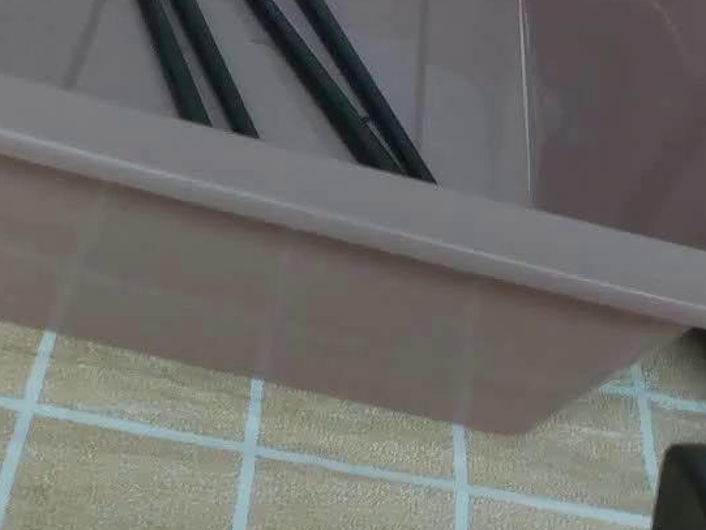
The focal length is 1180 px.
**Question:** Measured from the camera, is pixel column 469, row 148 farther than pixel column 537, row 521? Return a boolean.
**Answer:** True

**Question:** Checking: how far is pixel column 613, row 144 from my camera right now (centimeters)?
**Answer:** 31.6 cm.

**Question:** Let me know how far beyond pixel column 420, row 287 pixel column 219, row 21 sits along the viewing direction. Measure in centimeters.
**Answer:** 13.7 cm.

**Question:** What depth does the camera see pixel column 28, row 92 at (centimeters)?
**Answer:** 18.1 cm.

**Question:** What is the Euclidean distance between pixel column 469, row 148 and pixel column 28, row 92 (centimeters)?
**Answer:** 18.6 cm.

